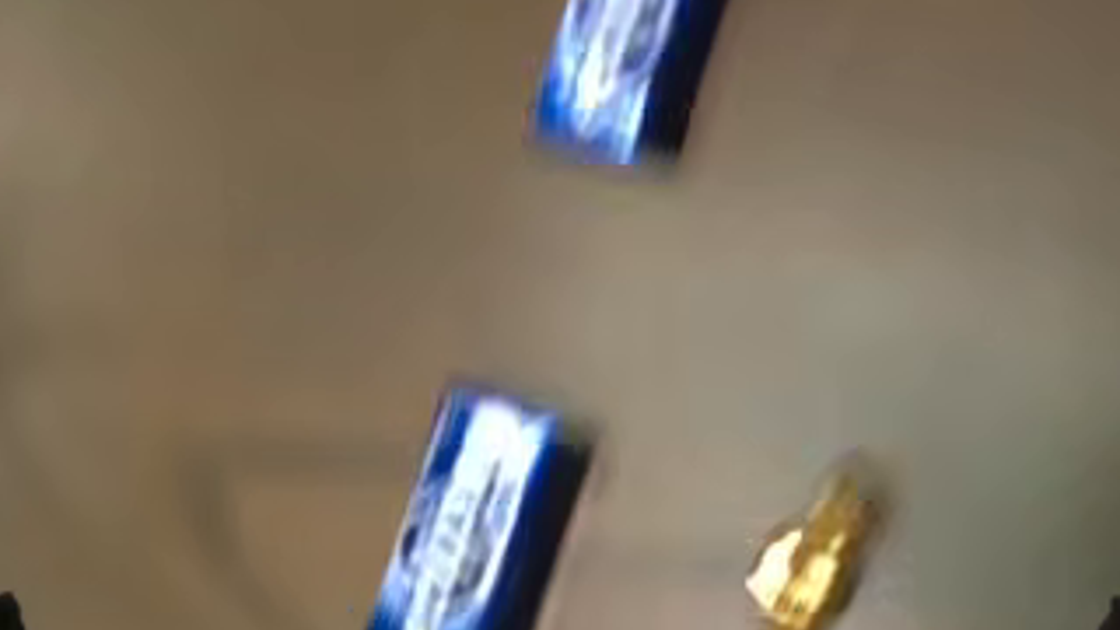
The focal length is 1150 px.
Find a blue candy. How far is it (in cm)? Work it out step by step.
Position in the image: (477, 547)
Opposite edges: (399, 532), (552, 582)
Size in pixels = sqrt((552 - 399)^2 + (582 - 532)^2) = 161 px
Physical size ≈ 4.2 cm
Depth = focal length * physical size / size in pixels = 1150 * 4.2 / 161 = 30.0 cm
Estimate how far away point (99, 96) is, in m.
0.419
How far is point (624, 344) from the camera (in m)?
0.309
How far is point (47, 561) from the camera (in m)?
0.377
